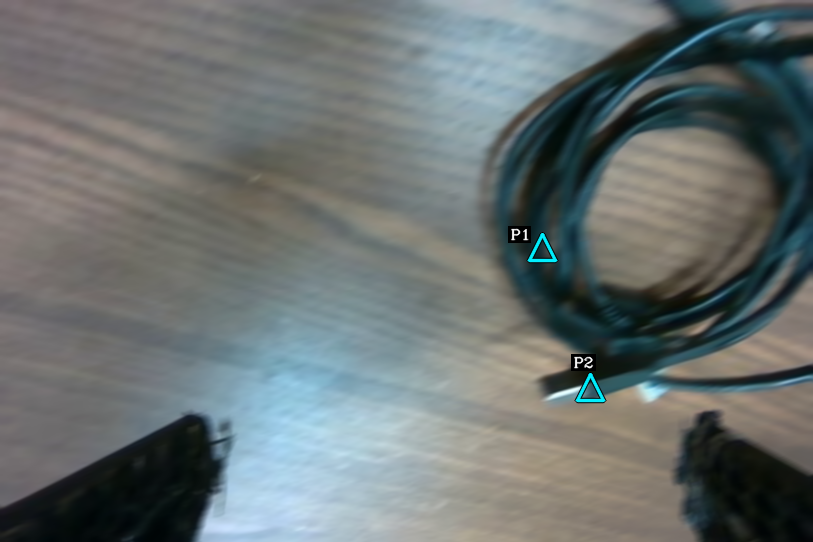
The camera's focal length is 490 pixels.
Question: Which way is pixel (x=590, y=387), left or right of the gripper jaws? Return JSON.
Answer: {"result": "right"}

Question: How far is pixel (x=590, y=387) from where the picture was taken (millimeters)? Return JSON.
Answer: {"result_mm": 166}

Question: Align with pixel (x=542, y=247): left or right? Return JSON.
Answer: {"result": "right"}

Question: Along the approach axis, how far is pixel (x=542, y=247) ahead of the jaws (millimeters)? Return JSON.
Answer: {"result_mm": 117}

